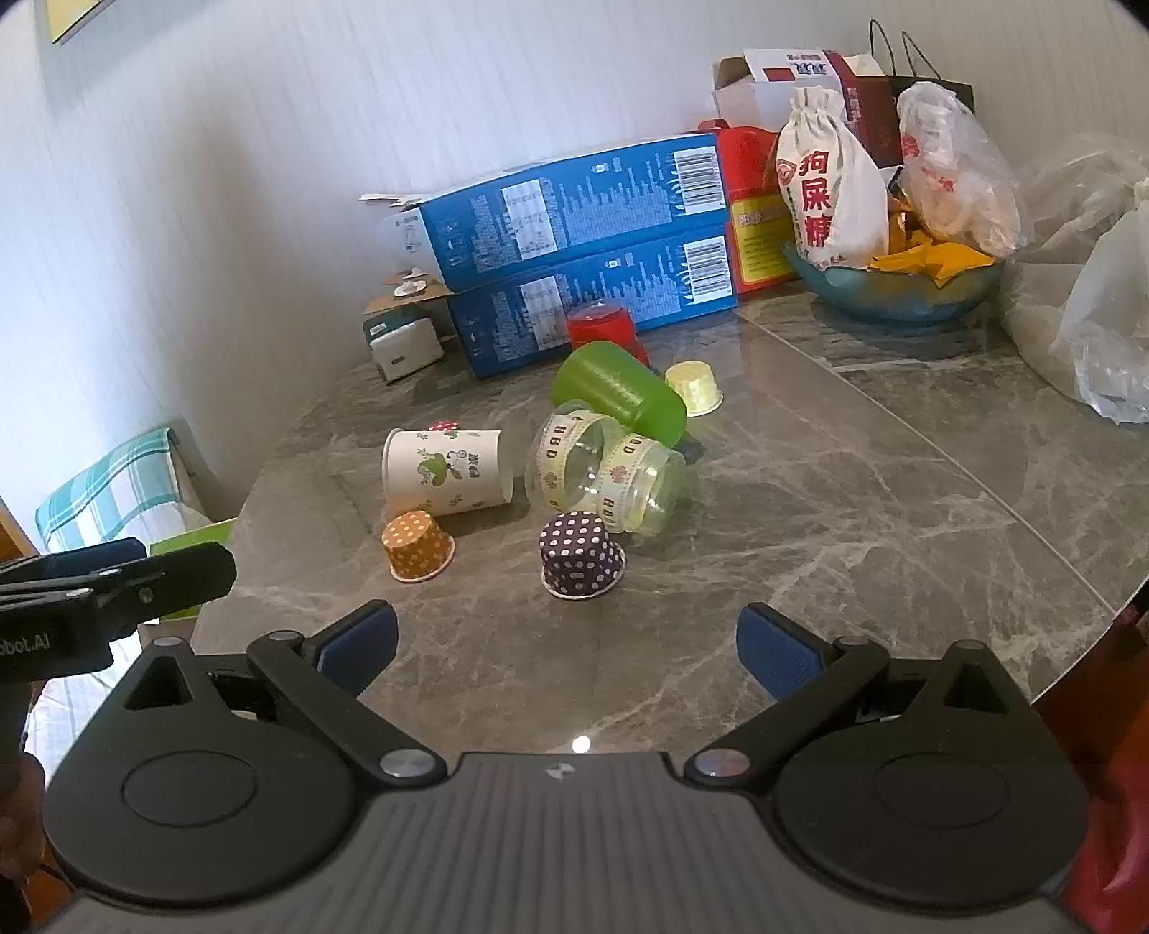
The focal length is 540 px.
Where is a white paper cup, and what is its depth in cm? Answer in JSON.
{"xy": [436, 471], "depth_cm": 35.2}
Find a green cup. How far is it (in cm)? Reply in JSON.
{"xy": [600, 374], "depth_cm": 36.4}
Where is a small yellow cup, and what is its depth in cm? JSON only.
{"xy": [691, 377], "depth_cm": 40.7}
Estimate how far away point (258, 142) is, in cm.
57.2
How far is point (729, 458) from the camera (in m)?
0.360
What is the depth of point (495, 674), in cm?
26.6
